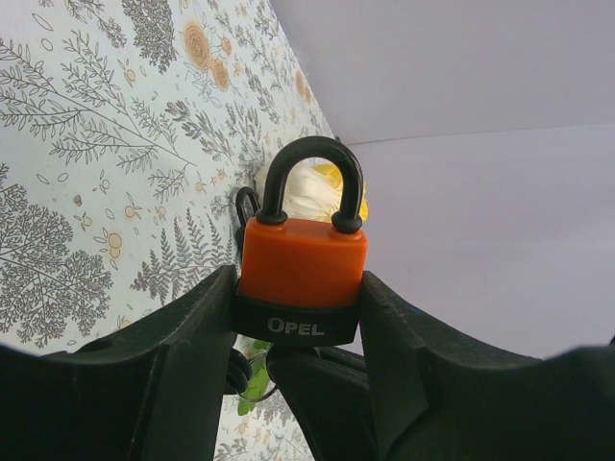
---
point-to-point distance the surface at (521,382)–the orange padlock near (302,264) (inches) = 3.3
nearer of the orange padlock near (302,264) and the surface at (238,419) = orange padlock near (302,264)
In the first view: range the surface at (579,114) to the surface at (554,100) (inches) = 2.8
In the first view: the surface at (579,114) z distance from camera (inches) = 27.8
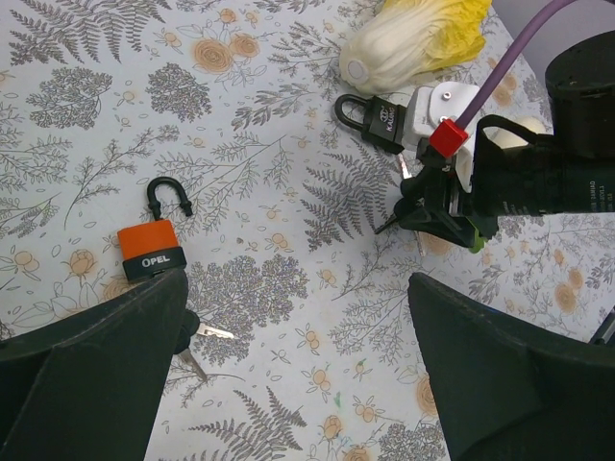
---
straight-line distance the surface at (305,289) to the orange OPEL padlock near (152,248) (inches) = 5.6
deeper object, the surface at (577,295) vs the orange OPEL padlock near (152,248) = surface at (577,295)
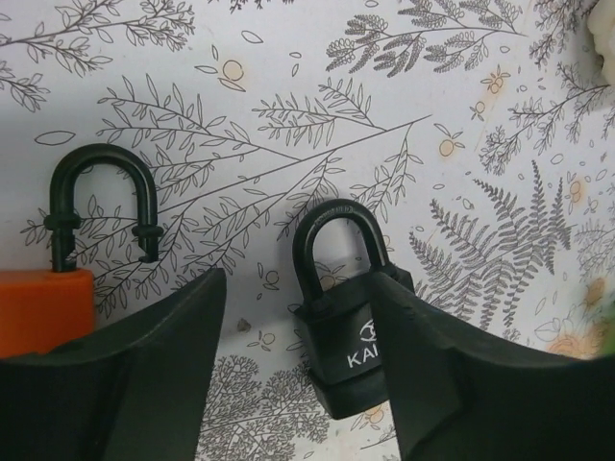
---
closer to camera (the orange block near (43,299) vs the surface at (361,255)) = orange block near (43,299)
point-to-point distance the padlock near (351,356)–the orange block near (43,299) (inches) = 4.4
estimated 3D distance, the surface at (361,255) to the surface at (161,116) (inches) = 4.1
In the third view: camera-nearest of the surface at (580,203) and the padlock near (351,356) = padlock near (351,356)
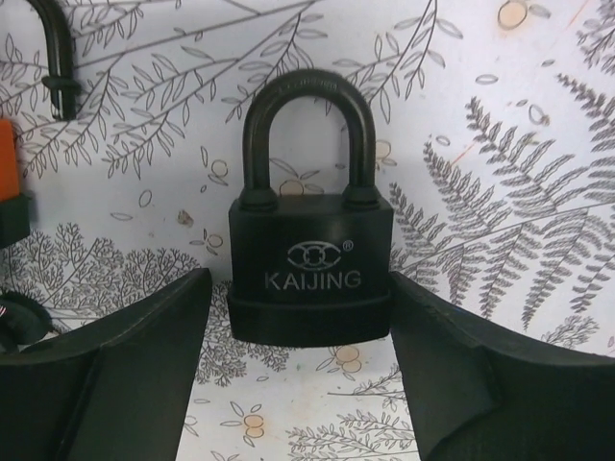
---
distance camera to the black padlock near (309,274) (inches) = 4.7
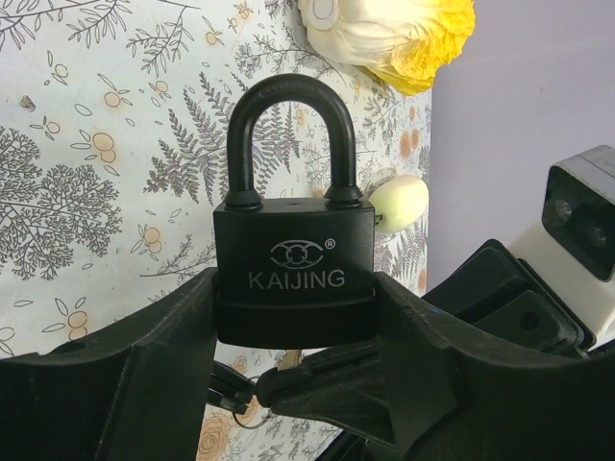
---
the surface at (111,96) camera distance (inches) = 8.0
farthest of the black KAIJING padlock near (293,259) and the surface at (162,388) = black KAIJING padlock near (293,259)
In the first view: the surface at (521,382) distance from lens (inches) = 1.7
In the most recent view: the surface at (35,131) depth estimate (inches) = 7.0
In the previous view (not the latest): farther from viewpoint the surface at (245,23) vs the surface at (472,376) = surface at (245,23)
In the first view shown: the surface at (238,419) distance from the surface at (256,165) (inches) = 11.3
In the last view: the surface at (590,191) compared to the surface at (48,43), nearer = surface at (590,191)
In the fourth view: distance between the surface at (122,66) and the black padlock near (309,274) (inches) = 3.5
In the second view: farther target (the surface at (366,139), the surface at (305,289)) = surface at (366,139)
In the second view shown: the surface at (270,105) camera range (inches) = 15.5
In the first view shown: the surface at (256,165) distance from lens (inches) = 18.0
